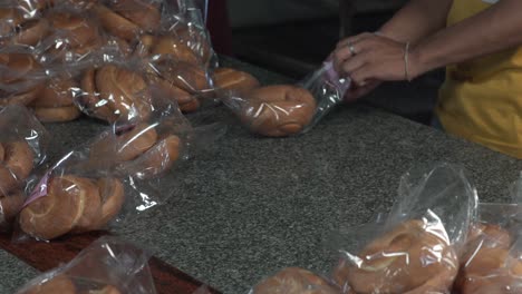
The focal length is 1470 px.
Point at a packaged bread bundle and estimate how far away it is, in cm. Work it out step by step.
Pixel: (287, 103)
Opposite edges: (233, 111), (345, 91)
Span in pixels = √((345 - 233)² + (111 - 91)²) = 114 px
Physical span ≈ 17.0 cm
Distance = focal length · physical span / span in pixels = 1470 · 17.0 / 114 = 219.2 cm
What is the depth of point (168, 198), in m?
2.02
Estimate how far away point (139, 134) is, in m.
2.04
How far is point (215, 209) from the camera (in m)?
1.99
